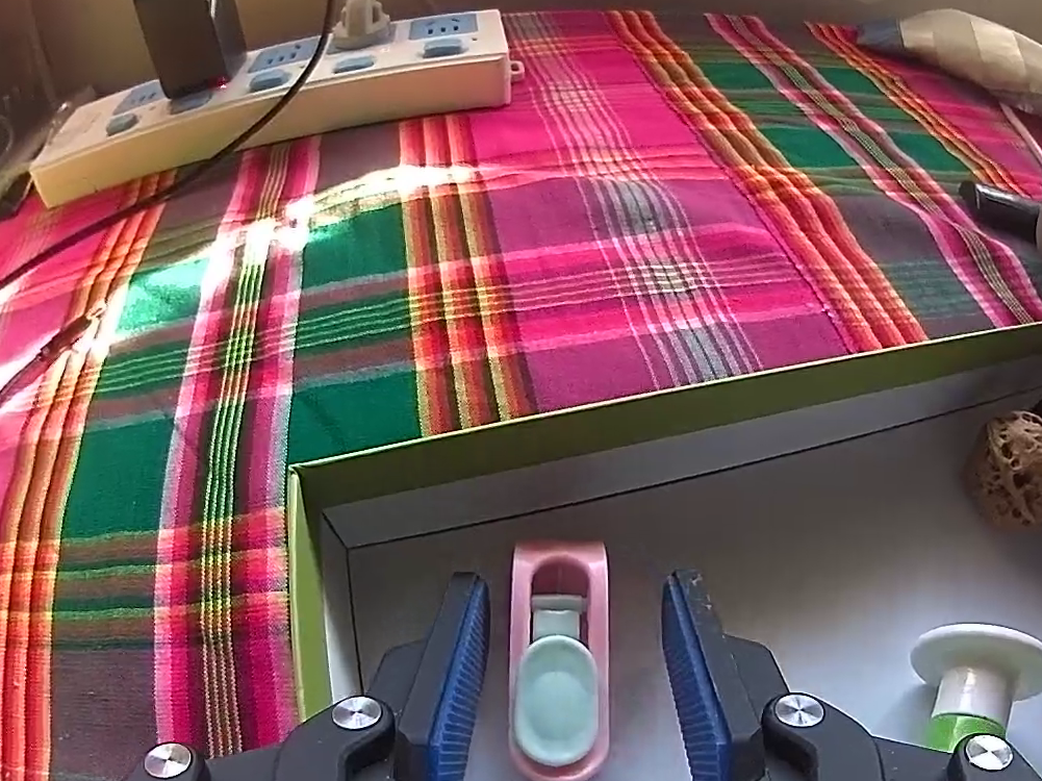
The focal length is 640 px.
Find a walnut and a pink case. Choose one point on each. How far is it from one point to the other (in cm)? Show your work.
Walnut: pixel (1015, 467), depth: about 12.9 cm
Pink case: pixel (547, 565), depth: about 11.7 cm
Gap across the image: about 11.3 cm
Depth gap = 12.9 - 11.7 = 1.2 cm
Straight-line distance = sqrt(gap across the image^2 + depth gap^2) = sqrt(11.3^2 + 1.2^2) = 11.4 cm
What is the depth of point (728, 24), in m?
0.343
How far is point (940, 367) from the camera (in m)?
0.142
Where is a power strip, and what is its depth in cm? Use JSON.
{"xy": [448, 63], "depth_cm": 24.2}
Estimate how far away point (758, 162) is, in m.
0.241
